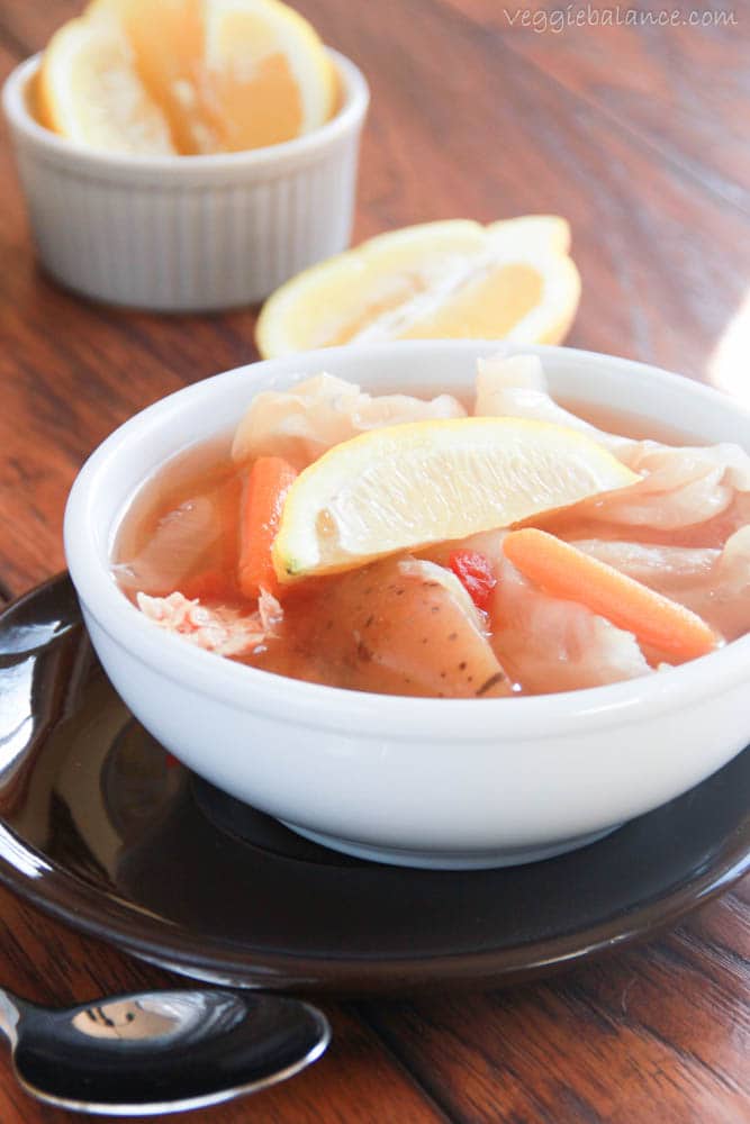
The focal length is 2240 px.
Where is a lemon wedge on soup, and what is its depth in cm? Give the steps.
Location: (432, 488)
Opposite edges: (280, 525), (607, 451)
Size in the image = √((607 − 280)² + (525 − 451)²) = 335 px
True size ≈ 6.2 cm
Depth = focal length × true size ÷ size in the image = 2240 × 6.2 ÷ 335 = 41.5 cm
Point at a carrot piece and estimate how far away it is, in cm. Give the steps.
Location: (608, 592)
Opposite edges: (505, 538), (712, 649)
Size in the image = √((712 − 505)² + (649 − 538)²) = 235 px
True size ≈ 4.2 cm
Depth = focal length × true size ÷ size in the image = 2240 × 4.2 ÷ 235 = 40.0 cm
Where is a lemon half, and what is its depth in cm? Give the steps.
Location: (433, 289)
Opposite edges: (260, 316), (575, 266)
Size in the image = √((575 − 260)² + (316 − 266)²) = 319 px
True size ≈ 8.5 cm
Depth = focal length × true size ÷ size in the image = 2240 × 8.5 ÷ 319 = 59.7 cm
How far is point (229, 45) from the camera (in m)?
0.64
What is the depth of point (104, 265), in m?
0.64
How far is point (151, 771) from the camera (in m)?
0.42
